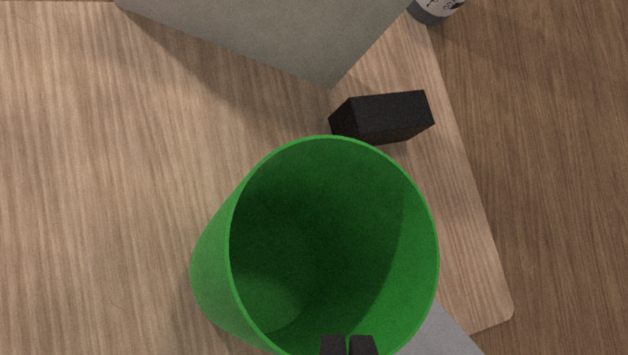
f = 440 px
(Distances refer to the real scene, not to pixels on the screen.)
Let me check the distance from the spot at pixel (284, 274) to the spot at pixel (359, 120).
roughly 117 millimetres

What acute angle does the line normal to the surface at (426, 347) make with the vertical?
roughly 0 deg

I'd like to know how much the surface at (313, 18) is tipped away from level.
roughly 90 deg

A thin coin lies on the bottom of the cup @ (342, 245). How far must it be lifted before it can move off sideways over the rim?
roughly 133 millimetres

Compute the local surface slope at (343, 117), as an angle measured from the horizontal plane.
roughly 90 deg

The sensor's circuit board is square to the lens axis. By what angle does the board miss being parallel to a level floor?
roughly 26 deg

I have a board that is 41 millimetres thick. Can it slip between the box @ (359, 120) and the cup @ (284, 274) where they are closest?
yes

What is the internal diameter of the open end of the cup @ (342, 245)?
roughly 88 millimetres

